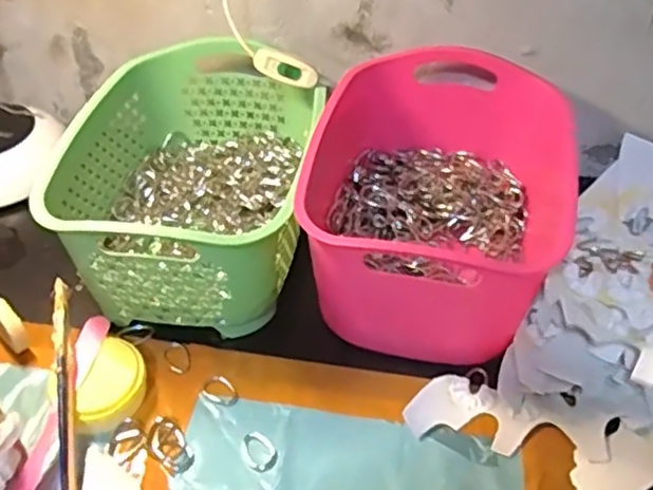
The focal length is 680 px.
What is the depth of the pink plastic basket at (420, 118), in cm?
57.5
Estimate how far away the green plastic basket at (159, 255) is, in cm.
59.0
